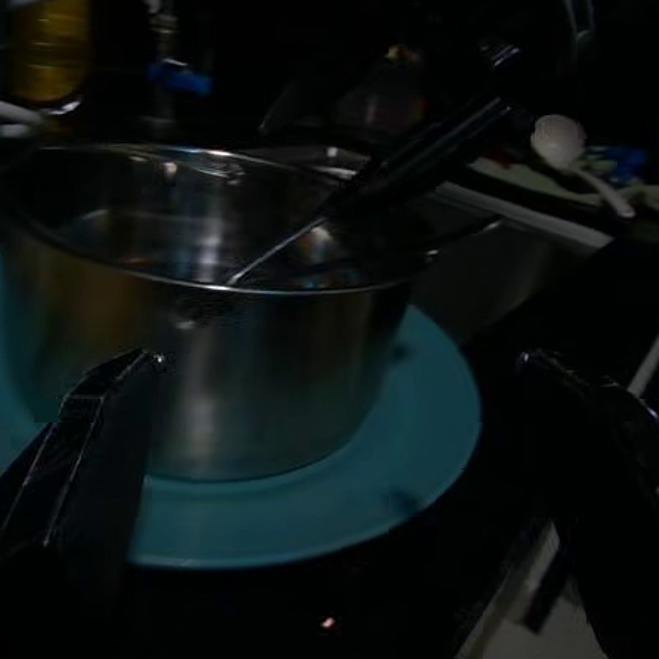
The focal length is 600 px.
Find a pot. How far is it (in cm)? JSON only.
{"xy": [299, 393], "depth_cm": 17.7}
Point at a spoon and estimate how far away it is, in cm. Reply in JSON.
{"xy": [557, 141], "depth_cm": 79.7}
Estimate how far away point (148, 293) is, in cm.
15.3
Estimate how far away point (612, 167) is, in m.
0.782
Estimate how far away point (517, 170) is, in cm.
77.0
